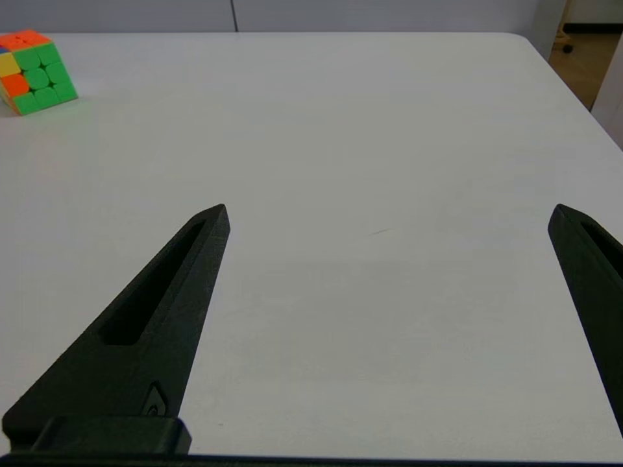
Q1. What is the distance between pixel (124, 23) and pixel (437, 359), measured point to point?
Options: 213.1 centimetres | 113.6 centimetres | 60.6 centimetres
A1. 60.6 centimetres

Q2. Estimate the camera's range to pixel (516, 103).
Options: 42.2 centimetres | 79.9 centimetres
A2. 42.2 centimetres

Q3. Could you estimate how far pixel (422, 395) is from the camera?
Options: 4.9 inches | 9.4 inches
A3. 9.4 inches

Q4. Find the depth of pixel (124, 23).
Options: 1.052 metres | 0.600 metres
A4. 0.600 metres

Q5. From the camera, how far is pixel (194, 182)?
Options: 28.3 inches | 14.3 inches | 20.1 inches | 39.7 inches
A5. 14.3 inches

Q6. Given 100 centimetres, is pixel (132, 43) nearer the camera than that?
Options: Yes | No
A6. Yes

